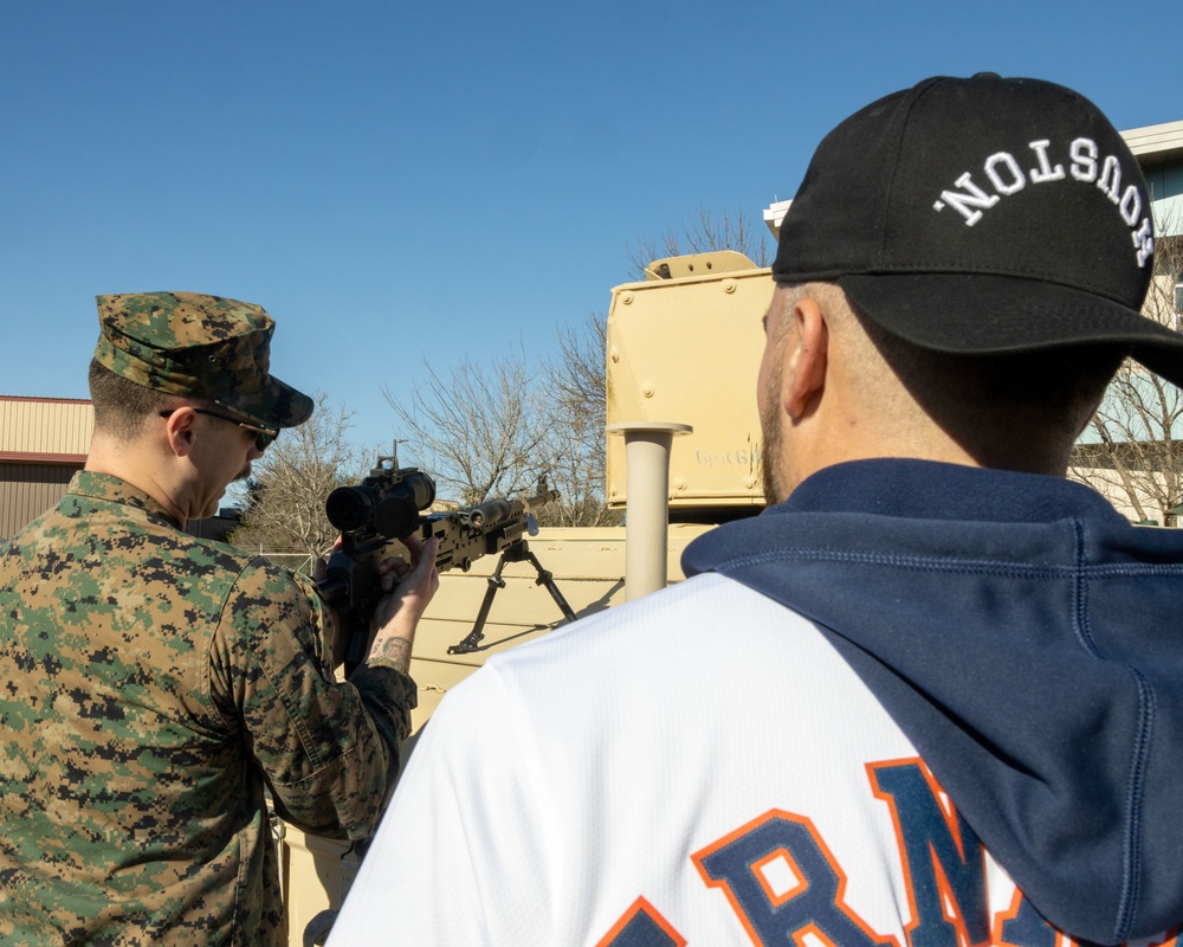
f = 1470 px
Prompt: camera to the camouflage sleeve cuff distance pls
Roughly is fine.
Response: Approx. 1.6 m

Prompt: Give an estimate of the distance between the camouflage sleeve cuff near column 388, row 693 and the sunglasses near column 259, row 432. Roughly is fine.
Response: Approx. 0.3 m

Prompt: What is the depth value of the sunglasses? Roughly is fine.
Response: Approx. 1.6 m

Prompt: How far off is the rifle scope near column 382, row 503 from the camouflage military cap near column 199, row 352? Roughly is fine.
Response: Approx. 0.4 m

